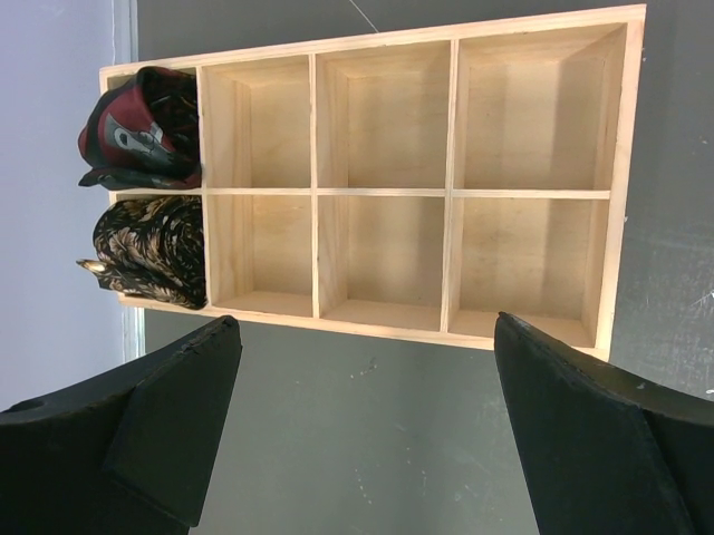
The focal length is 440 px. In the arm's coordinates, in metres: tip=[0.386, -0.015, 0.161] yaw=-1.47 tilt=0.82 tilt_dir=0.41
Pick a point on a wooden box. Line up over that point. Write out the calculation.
Wooden box: pixel (387, 217)
Going straight down, the gripper lands at: (436, 277)
Offset right in the picture ≈ -0.031 m
Offset up in the picture ≈ 0.038 m
Picture right, in the arm's axes = (cos(yaw), sin(yaw)) = (cos(-1.47), sin(-1.47)) = (0.101, -0.995)
Picture up, in the arm's axes = (-sin(yaw), cos(yaw)) = (0.995, 0.101)
Move = offset right * picture right + offset up * picture up = -0.031 * (0.101, -0.995) + 0.038 * (0.995, 0.101) = (0.035, 0.035) m
Goal = tip + move = (0.386, -0.015) + (0.035, 0.035) = (0.421, 0.020) m
Distance to move = sqrt(0.035^2 + 0.035^2) = 0.049 m
Lined up before moving (within 0.02 m)? 0.049 >= 0.02, so no
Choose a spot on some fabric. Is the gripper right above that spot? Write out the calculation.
Fabric: pixel (140, 134)
Going straight down, the gripper lands at: (436, 277)
Offset right in the picture ≈ -0.157 m
Offset up in the picture ≈ 0.087 m
Picture right, in the arm's axes = (cos(yaw), sin(yaw)) = (cos(-1.47), sin(-1.47)) = (0.101, -0.995)
Picture up, in the arm's axes = (-sin(yaw), cos(yaw)) = (0.995, 0.101)
Move = offset right * picture right + offset up * picture up = -0.157 * (0.101, -0.995) + 0.087 * (0.995, 0.101) = (0.071, 0.165) m
Goal = tip + move = (0.386, -0.015) + (0.071, 0.165) = (0.457, 0.150) m
Distance to move = sqrt(0.071^2 + 0.165^2) = 0.180 m
Lined up (within 0.02 m)? 0.180 >= 0.02, so no
